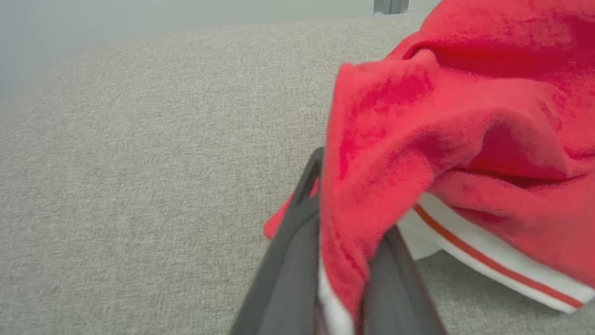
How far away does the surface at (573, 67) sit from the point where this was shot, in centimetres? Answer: 12.8 centimetres
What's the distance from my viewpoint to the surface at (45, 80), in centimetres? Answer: 33.0 centimetres
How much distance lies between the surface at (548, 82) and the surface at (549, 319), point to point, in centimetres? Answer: 10.9 centimetres
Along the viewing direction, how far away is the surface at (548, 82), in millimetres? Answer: 131 millimetres
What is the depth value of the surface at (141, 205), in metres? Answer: 0.199 metres
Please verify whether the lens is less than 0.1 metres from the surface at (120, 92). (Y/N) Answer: N
